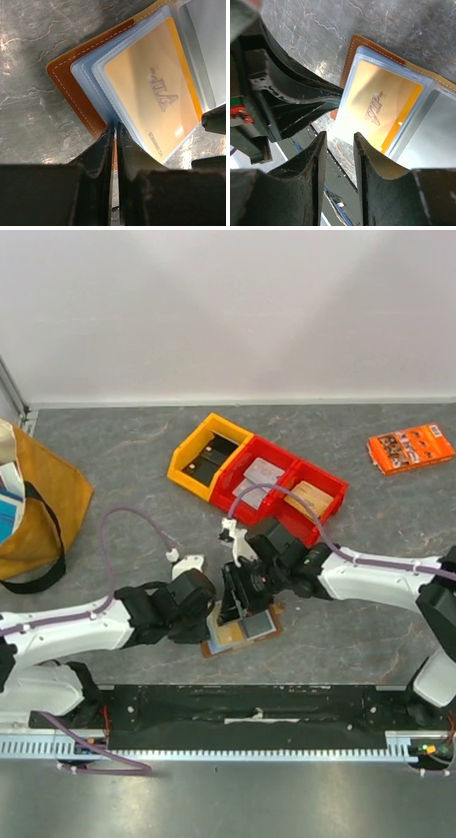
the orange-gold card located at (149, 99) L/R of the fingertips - Right
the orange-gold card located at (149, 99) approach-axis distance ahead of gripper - 0.5 inches
